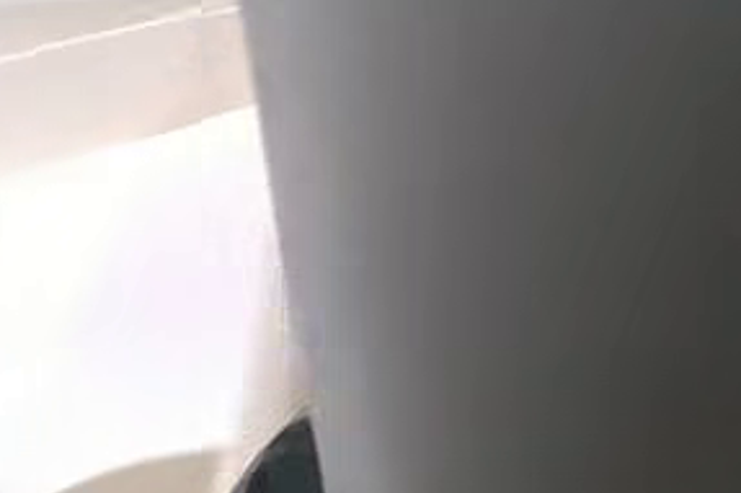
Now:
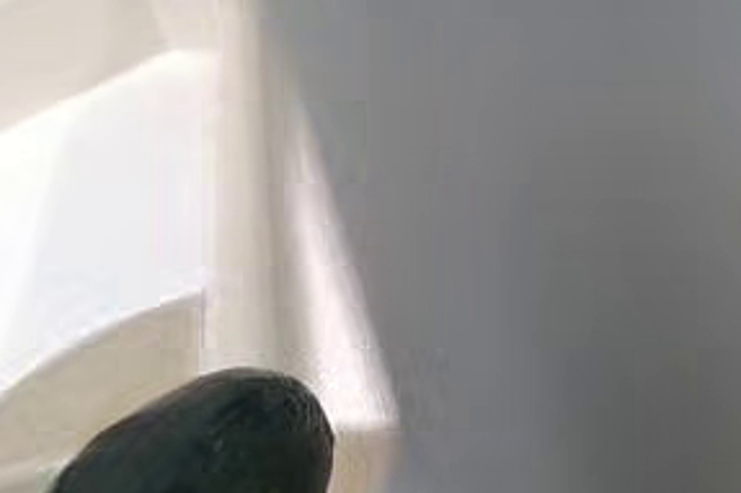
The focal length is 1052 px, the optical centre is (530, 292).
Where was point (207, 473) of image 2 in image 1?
on the gripper
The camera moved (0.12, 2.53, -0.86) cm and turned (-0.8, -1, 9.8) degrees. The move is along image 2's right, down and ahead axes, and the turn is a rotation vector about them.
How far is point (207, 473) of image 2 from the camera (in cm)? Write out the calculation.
Same point in image 1: it moves with the camera, so can't triangulate
Depth by eye ≈ 7.6 cm
